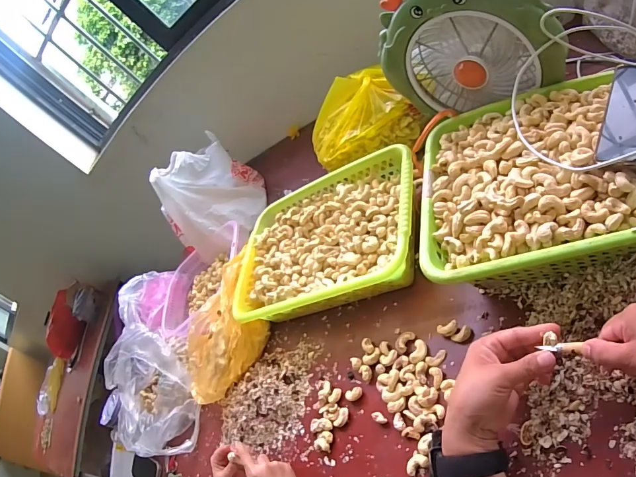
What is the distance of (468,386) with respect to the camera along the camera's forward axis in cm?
30.3

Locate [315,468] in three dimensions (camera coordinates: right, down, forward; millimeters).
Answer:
(-18, 298, 480)

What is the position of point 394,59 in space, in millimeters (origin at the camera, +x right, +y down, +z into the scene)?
(91, -261, 541)

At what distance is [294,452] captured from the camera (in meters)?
0.525

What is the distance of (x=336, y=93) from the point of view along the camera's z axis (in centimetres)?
74.5

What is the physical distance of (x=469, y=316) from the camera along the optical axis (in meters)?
0.452

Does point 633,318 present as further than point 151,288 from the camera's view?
No

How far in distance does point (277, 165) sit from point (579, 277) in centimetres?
85.0

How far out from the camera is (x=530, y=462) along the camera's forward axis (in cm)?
30.4

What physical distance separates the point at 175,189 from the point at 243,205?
17.6cm

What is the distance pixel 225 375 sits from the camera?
0.659 metres

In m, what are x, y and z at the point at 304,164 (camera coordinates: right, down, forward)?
(-0.039, -0.183, 1.011)

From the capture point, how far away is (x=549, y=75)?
1.444ft

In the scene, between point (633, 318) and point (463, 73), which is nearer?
point (633, 318)

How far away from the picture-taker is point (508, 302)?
42.0 centimetres

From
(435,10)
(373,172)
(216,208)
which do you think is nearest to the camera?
(435,10)

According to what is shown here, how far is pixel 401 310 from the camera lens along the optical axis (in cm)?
52.5

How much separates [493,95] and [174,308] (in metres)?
0.813

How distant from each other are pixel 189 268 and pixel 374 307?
58.6 cm

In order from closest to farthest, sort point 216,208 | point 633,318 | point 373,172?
point 633,318 < point 373,172 < point 216,208

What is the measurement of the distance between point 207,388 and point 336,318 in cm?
27.8

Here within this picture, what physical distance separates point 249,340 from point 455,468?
448 mm
